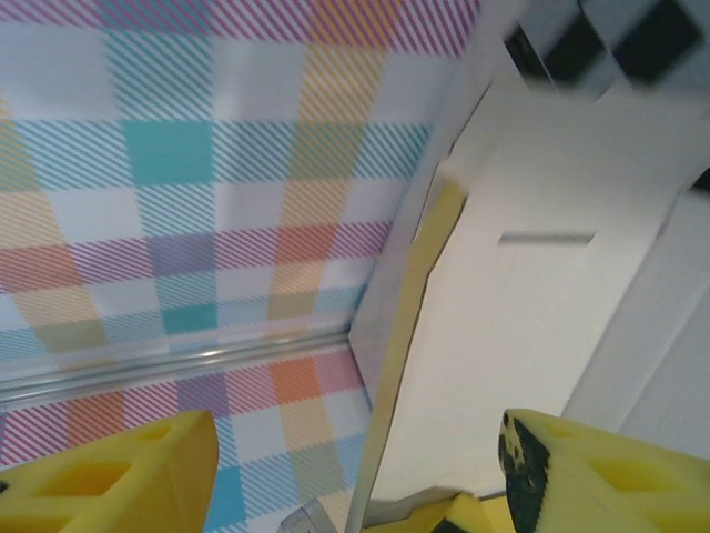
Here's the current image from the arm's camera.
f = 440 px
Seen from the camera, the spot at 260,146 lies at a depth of 19.5 inches.
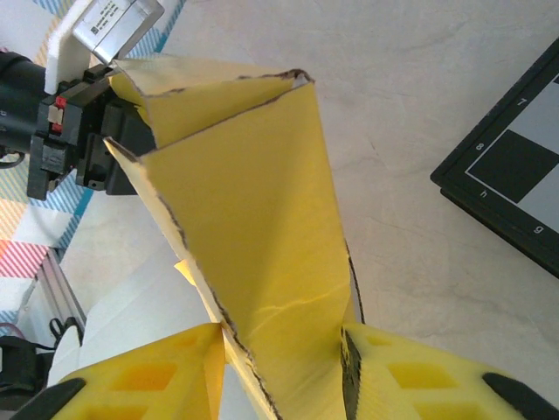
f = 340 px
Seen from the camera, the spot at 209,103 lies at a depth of 2.4 inches.
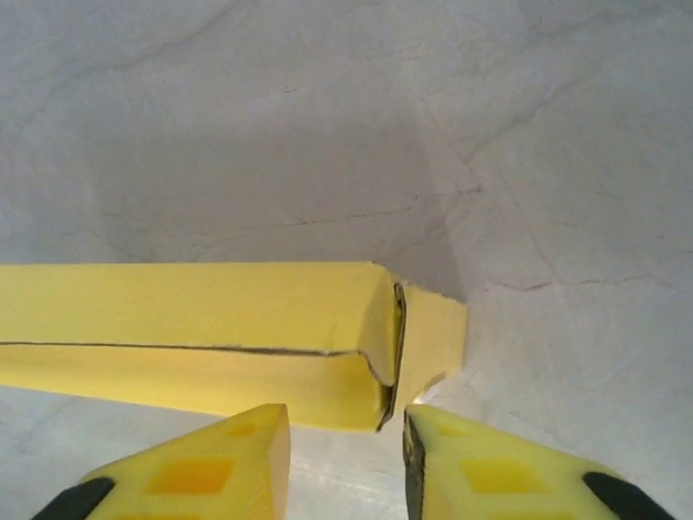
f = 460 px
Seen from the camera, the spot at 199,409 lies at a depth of 4.6 inches.
